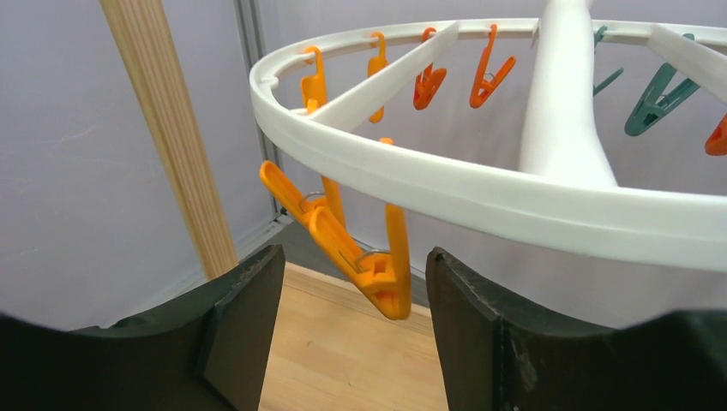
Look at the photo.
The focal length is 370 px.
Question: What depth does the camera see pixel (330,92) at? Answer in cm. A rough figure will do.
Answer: Approximately 62 cm.

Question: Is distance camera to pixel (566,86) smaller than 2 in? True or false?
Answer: False

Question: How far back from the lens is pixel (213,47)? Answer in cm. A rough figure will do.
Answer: I'd estimate 61 cm.

